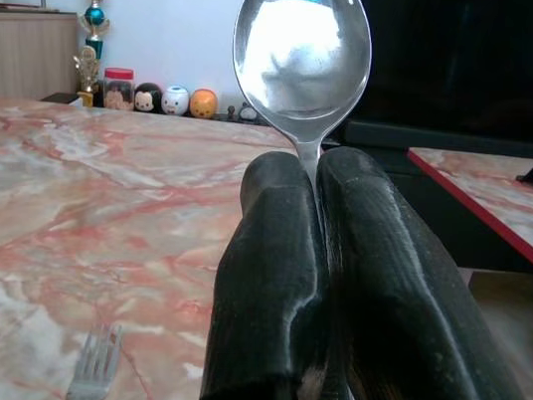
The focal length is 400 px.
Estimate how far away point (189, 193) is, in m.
0.52
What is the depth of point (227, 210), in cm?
48.6
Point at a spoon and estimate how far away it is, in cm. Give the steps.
Position in the image: (302, 41)
Opposite edges: (235, 24), (361, 95)
Size in pixels = sqrt((361 - 235)^2 + (95 - 24)^2) = 145 px
Real size: about 4.2 cm
Depth = focal length * real size / size in pixels = 400 * 4.2 / 145 = 11.6 cm
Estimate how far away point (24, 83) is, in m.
1.14
